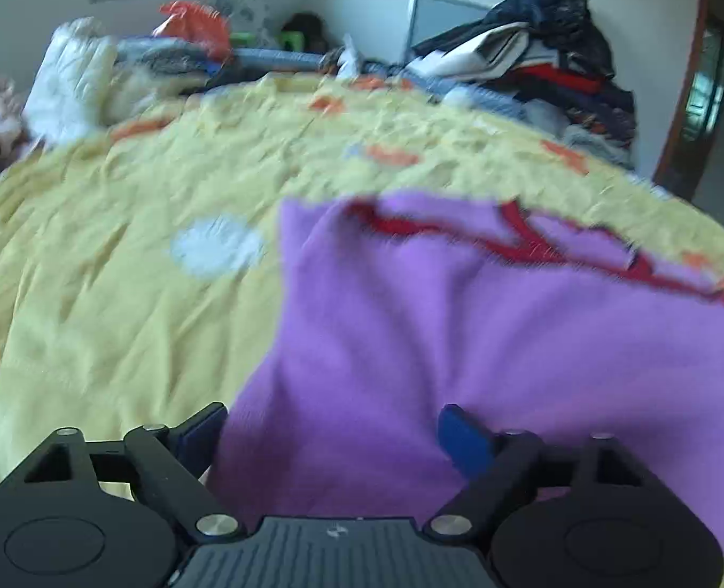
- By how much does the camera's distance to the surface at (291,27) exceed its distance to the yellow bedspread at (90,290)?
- approx. 211.7 cm
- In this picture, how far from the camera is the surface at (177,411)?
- approx. 15.6 cm
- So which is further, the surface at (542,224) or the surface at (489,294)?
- the surface at (542,224)
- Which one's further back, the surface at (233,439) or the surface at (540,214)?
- the surface at (540,214)
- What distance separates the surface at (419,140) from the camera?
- approx. 47.7 cm
